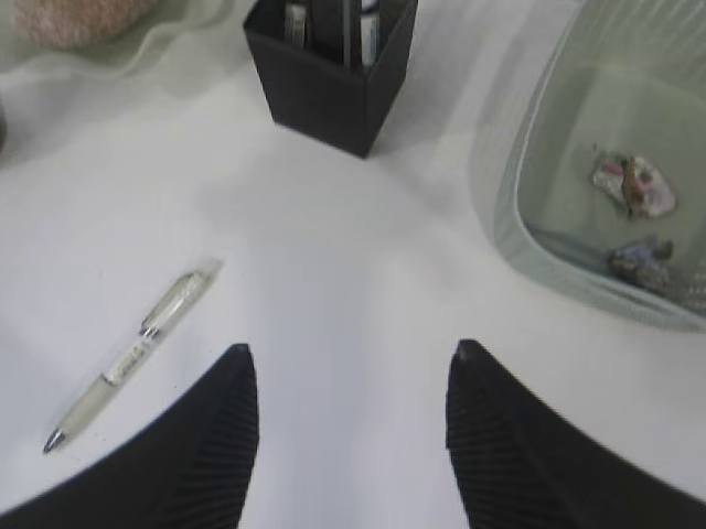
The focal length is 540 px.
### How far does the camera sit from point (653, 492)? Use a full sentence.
The distance from the camera to point (653, 492) is 0.066m.

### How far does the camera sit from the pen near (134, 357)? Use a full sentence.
The distance from the camera to the pen near (134, 357) is 0.332m.

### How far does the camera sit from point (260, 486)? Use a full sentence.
The distance from the camera to point (260, 486) is 0.323m.

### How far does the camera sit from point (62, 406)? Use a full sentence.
The distance from the camera to point (62, 406) is 0.335m.

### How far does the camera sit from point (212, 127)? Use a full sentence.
The distance from the camera to point (212, 127) is 0.380m.

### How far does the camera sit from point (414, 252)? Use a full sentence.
The distance from the camera to point (414, 252) is 0.357m.

